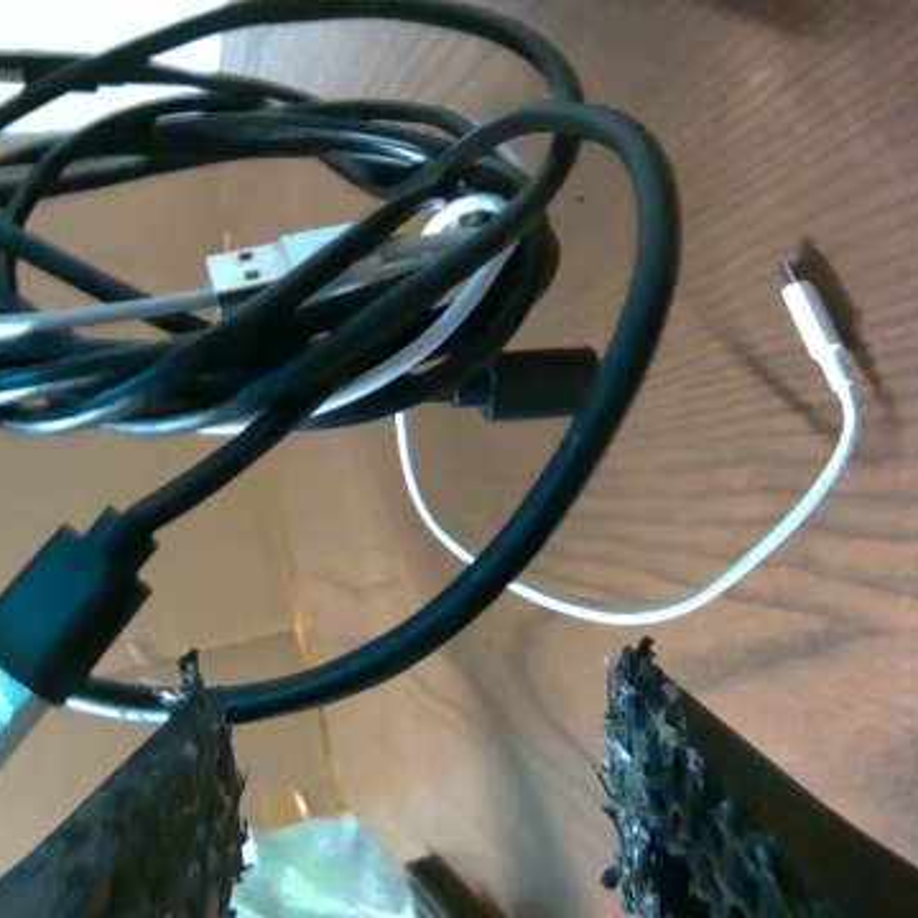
**Question:** how much distance between gripper fingers and the black USB plug located at column 62, row 610
In centimetres, please. Return JSON.
**Answer:** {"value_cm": 4.2}

